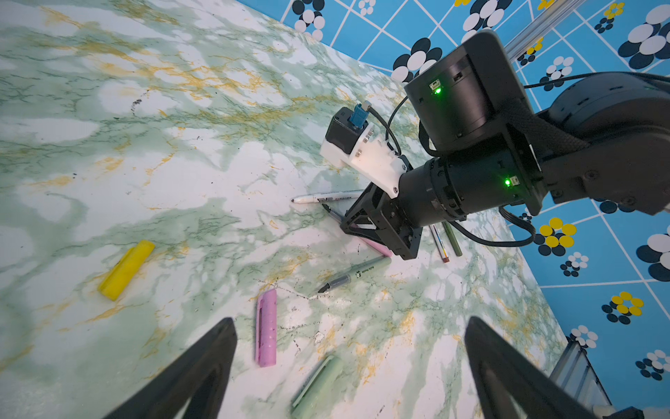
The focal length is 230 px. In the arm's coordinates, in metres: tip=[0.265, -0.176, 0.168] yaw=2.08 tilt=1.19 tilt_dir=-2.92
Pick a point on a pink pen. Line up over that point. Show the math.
Pink pen: pixel (266, 313)
Spot straight below the gripper: (242, 354)
Offset right in the picture ≈ 0.011 m
Offset up in the picture ≈ 0.030 m
Picture right, in the arm's axes = (cos(yaw), sin(yaw)) = (cos(2.08), sin(2.08)) = (-0.487, 0.873)
Picture up, in the arm's axes = (-sin(yaw), cos(yaw)) = (-0.873, -0.487)
Move = offset right * picture right + offset up * picture up = 0.011 * (-0.487, 0.873) + 0.030 * (-0.873, -0.487) = (-0.032, -0.005) m
New position = tip + move = (0.265, -0.176) + (-0.032, -0.005) = (0.233, -0.181) m
Distance to move = sqrt((-0.032)^2 + (-0.005)^2) = 0.032 m
Already lined up (within 0.02 m)? 0.032 >= 0.02, so no
